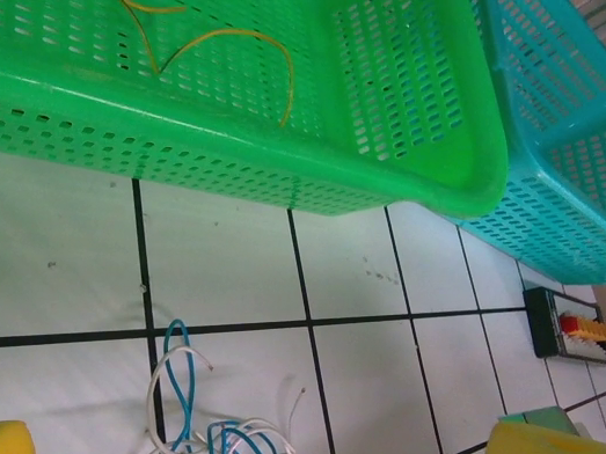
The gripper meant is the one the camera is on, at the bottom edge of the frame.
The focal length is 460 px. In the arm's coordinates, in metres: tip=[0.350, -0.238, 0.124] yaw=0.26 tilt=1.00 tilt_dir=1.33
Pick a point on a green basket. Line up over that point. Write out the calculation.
Green basket: at (116, 114)
Going straight down, the gripper lands at: (81, 449)
Offset right in the image ≈ -0.033 m, after correcting for the viewing angle (in raw pixels, the point is right of the landing spot)
Offset up in the image ≈ 0.079 m
Image right, in the arm's axes = (cos(yaw), sin(yaw)) = (cos(0.26), sin(0.26)) = (0.966, 0.257)
Image up, in the arm's axes = (-sin(yaw), cos(yaw)) = (-0.257, 0.966)
Move = offset right × image right + offset up × image up = -0.033 × (0.966, 0.257) + 0.079 × (-0.257, 0.966) = (-0.052, 0.068) m
Target = tip + move = (0.350, -0.238) + (-0.052, 0.068) = (0.298, -0.170) m
Distance to move = √((-0.052)² + 0.068²) = 0.086 m
Lined up already (within 0.02 m)? 0.086 ≥ 0.02, so no
